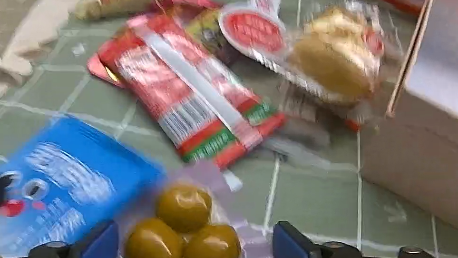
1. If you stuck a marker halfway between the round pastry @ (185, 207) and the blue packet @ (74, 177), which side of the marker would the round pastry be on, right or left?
right
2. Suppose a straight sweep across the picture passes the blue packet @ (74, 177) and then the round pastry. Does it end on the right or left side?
right
